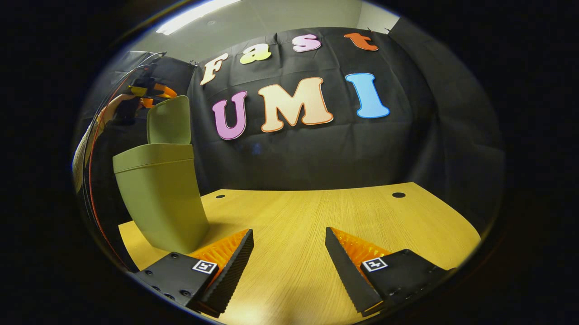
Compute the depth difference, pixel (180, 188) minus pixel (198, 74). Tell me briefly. Just about -0.577 m.
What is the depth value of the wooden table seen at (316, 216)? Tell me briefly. 0.441 m, roughly.
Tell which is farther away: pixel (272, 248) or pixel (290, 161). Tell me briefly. Pixel (290, 161) is farther.
